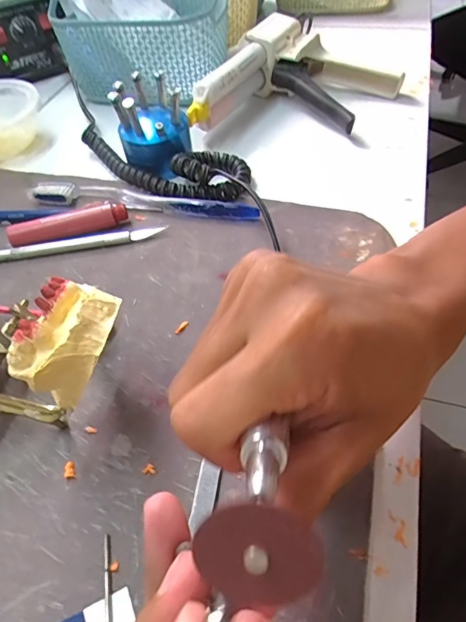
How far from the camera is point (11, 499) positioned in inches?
8.46

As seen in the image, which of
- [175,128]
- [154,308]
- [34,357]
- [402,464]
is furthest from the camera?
[175,128]

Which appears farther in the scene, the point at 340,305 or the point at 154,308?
the point at 154,308

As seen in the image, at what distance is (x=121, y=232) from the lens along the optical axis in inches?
12.65

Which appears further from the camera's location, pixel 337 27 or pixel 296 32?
pixel 337 27

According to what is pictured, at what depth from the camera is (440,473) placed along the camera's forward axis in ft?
1.529

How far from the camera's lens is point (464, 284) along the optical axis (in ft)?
0.683

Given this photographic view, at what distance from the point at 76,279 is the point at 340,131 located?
26.3cm

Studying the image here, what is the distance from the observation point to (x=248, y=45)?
415 mm

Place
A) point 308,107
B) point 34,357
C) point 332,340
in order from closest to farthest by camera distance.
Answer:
point 332,340 < point 34,357 < point 308,107

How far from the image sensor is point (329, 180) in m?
0.424

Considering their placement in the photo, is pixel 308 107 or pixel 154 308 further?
pixel 308 107

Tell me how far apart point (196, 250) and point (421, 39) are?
0.405 metres

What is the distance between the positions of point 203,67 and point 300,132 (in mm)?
113

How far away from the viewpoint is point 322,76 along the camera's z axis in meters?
0.441

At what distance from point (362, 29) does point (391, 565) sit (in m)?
0.586

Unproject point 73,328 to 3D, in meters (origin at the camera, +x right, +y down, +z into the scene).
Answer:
(-0.067, 0.007, 0.185)

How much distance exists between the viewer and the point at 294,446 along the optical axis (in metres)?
0.140

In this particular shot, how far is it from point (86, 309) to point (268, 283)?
0.293 ft

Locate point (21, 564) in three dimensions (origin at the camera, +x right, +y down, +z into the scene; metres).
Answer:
(-0.094, 0.112, 0.198)

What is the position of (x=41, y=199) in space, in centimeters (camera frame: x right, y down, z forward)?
(-15.7, -9.1, 35.6)

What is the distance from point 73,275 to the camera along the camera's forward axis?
307 mm

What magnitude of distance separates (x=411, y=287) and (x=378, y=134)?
0.244 meters
